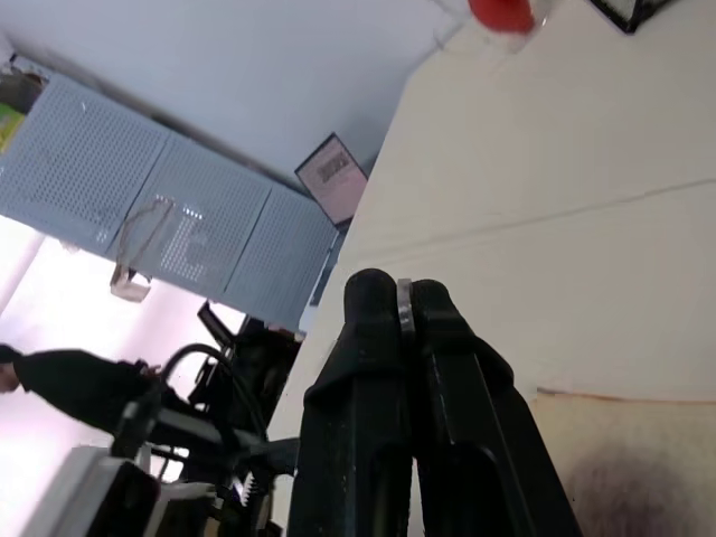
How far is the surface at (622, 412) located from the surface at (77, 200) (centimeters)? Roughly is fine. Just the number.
150
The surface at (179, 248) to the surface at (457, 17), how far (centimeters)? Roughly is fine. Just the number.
111
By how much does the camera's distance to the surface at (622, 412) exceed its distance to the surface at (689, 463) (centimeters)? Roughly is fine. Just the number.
3
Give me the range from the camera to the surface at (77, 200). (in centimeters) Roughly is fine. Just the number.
132
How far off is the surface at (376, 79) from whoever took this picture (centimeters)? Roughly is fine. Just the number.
87
